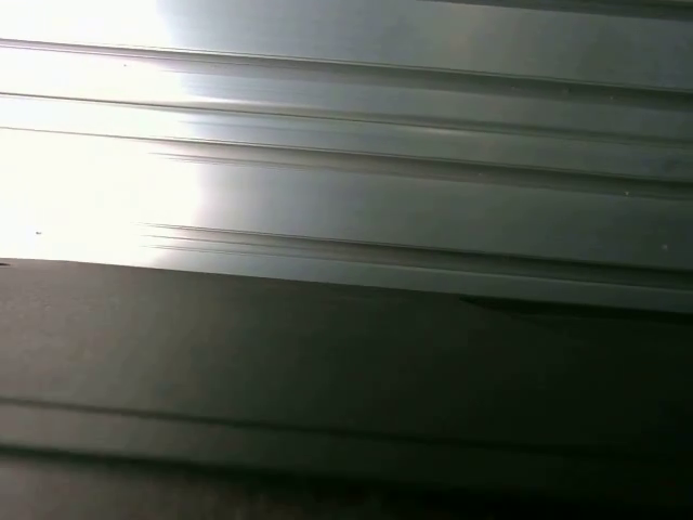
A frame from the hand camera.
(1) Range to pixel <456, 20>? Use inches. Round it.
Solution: approximately 7in
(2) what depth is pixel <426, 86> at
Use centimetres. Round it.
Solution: approximately 19cm
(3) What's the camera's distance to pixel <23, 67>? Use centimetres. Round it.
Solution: approximately 19cm
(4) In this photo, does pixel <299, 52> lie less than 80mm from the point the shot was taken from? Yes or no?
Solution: no
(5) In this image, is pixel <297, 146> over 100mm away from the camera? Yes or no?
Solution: yes
